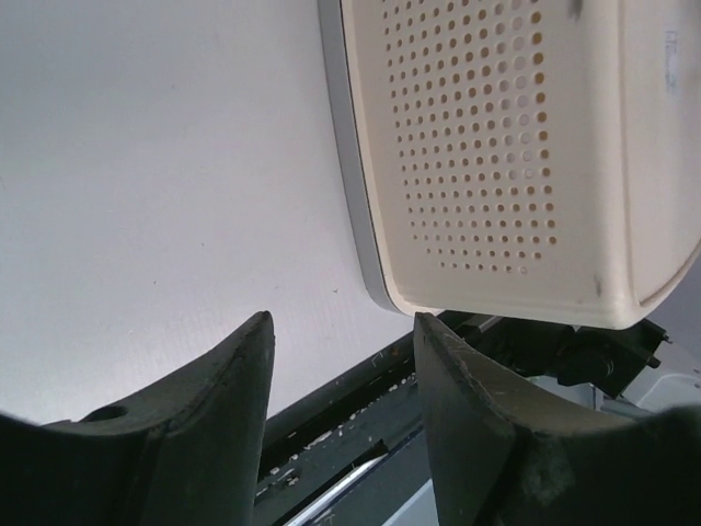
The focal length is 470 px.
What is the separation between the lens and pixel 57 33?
0.233 m

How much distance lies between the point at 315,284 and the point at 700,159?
0.319 m

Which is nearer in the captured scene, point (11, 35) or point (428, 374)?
point (428, 374)

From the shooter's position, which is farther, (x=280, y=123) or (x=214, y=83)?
(x=280, y=123)

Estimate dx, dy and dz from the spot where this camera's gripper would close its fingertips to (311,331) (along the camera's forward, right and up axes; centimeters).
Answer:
(21.4, -2.8, -3.4)

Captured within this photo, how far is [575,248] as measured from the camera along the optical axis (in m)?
0.275

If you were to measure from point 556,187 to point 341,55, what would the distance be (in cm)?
18.3

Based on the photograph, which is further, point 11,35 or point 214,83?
point 214,83

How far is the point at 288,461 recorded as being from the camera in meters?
0.355

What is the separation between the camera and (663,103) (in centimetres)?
29.2

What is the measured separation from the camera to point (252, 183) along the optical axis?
1.039ft

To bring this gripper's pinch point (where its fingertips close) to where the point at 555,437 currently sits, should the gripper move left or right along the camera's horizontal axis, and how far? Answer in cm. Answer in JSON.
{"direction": "right", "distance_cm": 2.3}

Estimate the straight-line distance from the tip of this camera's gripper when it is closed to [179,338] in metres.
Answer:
0.176

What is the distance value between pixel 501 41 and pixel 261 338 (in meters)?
0.229

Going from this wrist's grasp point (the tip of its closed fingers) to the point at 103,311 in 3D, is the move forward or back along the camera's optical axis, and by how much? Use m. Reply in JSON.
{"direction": "forward", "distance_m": 0.109}

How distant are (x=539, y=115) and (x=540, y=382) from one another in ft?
1.260

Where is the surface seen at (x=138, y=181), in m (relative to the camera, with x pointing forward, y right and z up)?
(0.266, -0.120, 0.046)

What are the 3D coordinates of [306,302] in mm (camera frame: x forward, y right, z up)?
(357, -34, -30)

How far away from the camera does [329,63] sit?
1.151 feet

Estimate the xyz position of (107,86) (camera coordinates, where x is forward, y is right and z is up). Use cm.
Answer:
(25.1, -13.0, 9.5)

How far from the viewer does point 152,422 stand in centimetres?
6.4

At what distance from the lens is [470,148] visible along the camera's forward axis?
297 mm

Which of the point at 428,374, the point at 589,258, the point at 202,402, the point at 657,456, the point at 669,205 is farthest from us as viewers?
the point at 669,205

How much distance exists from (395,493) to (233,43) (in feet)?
1.324

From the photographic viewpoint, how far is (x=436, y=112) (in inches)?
12.01

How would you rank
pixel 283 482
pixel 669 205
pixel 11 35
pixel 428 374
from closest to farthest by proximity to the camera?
pixel 428 374 < pixel 11 35 < pixel 669 205 < pixel 283 482

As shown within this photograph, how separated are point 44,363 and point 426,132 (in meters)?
0.262
